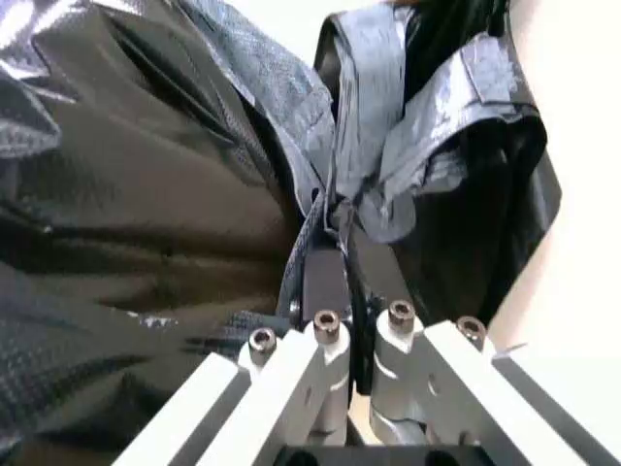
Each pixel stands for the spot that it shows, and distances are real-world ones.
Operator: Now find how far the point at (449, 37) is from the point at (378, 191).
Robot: 12.7 centimeters
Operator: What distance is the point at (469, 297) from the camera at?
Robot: 28.8 centimeters
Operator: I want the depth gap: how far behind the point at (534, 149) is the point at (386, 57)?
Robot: 7.4 centimeters
